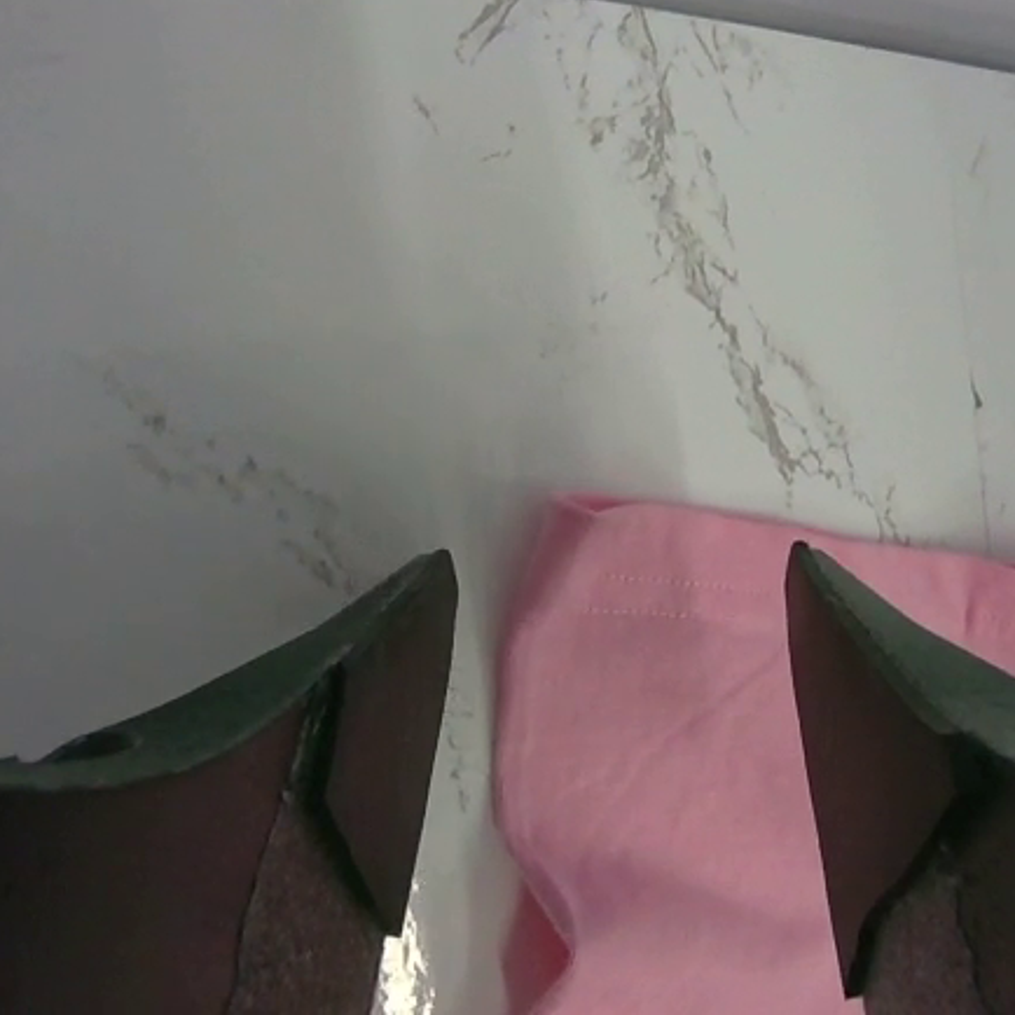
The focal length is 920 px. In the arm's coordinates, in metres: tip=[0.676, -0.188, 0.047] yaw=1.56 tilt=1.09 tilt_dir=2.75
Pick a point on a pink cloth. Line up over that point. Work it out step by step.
Pink cloth: at (656, 826)
Going straight down, the gripper lands at: (541, 568)
Offset right in the picture ≈ 0.030 m
Offset up in the picture ≈ -0.053 m
Picture right, in the arm's axes = (cos(yaw), sin(yaw)) = (cos(1.56), sin(1.56)) = (0.011, 1.000)
Picture up, in the arm's axes = (-sin(yaw), cos(yaw)) = (-1.000, 0.011)
Move = offset right × picture right + offset up × picture up = 0.030 × (0.011, 1.000) + (-0.053) × (-1.000, 0.011) = (0.053, 0.029) m
New position = tip + move = (0.676, -0.188) + (0.053, 0.029) = (0.729, -0.159) m
Distance to move = √(0.053² + 0.029²) = 0.060 m
Lined up to begin with (within 0.02 m)? 0.060 ≥ 0.02, so no
